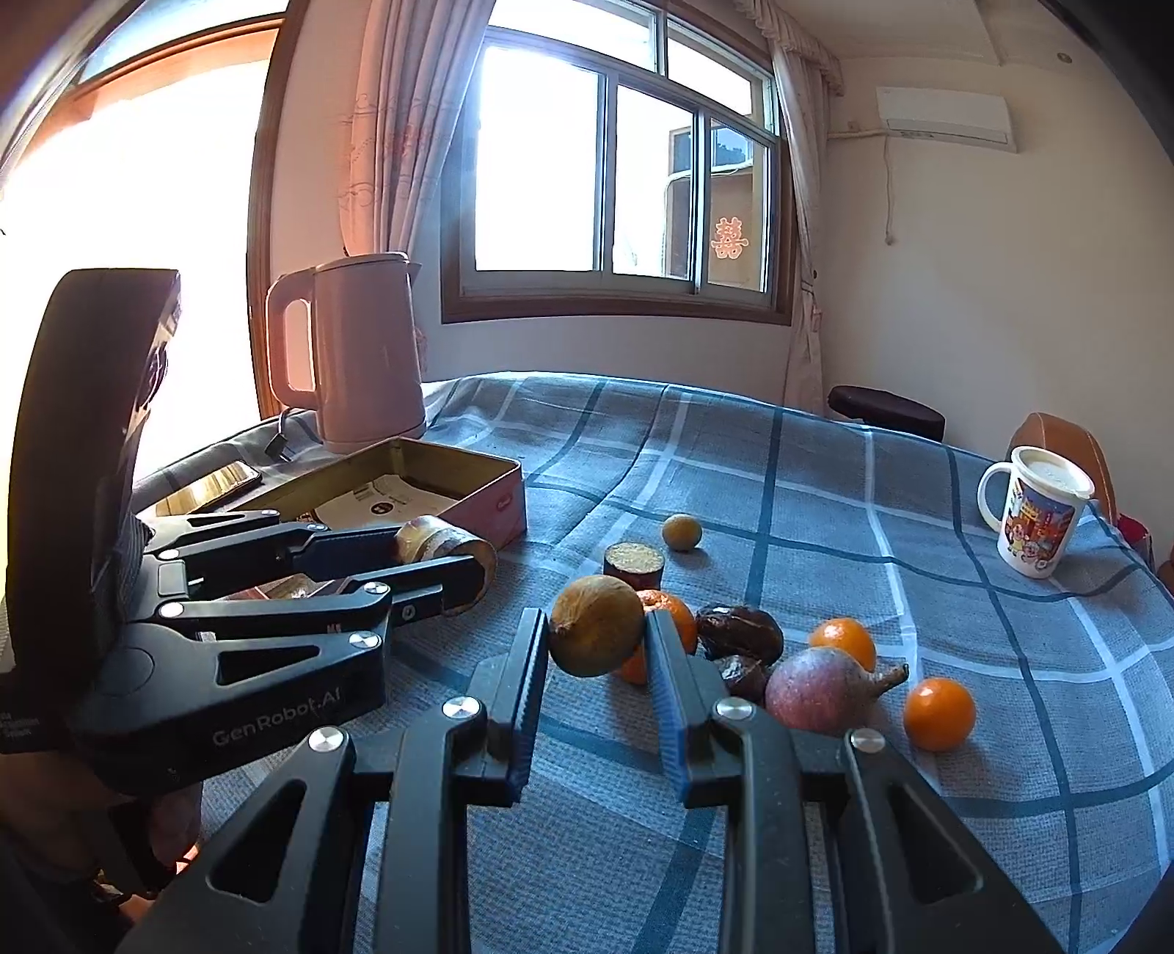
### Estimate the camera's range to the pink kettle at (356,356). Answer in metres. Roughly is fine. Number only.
0.44

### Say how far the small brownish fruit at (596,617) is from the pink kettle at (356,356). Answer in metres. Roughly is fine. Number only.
0.46

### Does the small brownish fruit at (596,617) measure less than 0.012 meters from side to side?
no

